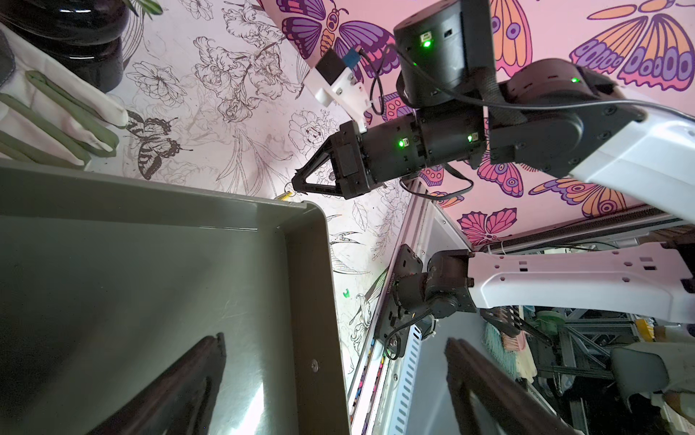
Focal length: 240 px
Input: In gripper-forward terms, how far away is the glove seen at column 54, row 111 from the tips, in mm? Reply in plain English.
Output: Moving straight along its axis, the tool tip reaches the level of the glove seen at column 54, row 111 after 186 mm.
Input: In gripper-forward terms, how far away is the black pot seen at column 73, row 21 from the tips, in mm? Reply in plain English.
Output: Moving straight along its axis, the tool tip reaches the level of the black pot seen at column 73, row 21 after 198 mm.
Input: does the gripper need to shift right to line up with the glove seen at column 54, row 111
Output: nope
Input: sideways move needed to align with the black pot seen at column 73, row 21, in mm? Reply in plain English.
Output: The lateral move that lines the hand up with the black pot seen at column 73, row 21 is 230 mm to the left.
